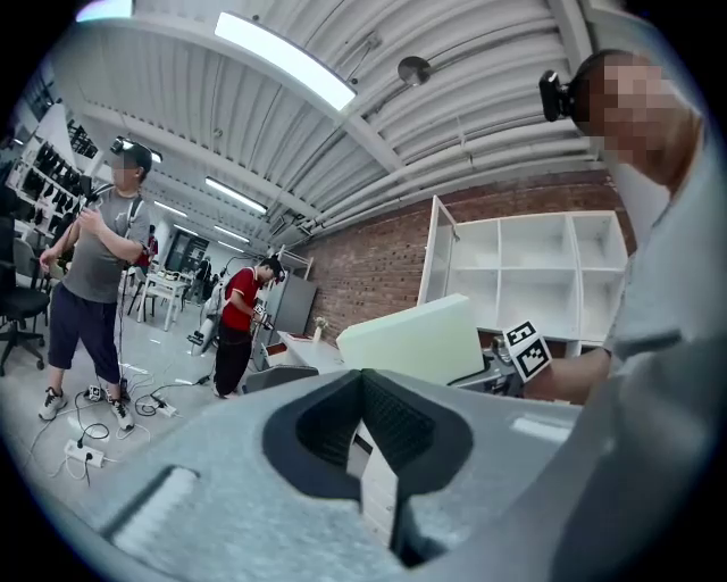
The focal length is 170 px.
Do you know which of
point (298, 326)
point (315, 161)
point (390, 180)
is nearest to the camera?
point (390, 180)

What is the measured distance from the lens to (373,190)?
5.567 ft

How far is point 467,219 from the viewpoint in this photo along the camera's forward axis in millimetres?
1269

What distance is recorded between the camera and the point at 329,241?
9.603ft

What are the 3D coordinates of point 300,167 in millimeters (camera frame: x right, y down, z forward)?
(-850, -1632, 1995)

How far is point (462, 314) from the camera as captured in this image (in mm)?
255

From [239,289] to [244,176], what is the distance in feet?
6.838

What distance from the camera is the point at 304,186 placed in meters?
2.441

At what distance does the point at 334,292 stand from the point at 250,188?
8.338ft

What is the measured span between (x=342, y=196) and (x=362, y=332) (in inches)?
104.66

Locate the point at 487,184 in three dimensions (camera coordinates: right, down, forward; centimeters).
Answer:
(111.2, -90.9, 119.1)

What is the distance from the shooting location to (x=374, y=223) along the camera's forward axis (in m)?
2.177

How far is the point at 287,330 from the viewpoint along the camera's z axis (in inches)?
92.13

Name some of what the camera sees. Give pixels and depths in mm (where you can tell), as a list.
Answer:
- white open shelf (533, 279)
- file box (415, 341): 273 mm

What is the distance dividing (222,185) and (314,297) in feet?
7.845

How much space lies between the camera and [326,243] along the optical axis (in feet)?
9.779

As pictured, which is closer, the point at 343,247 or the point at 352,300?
the point at 352,300

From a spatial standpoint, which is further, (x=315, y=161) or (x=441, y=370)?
(x=315, y=161)
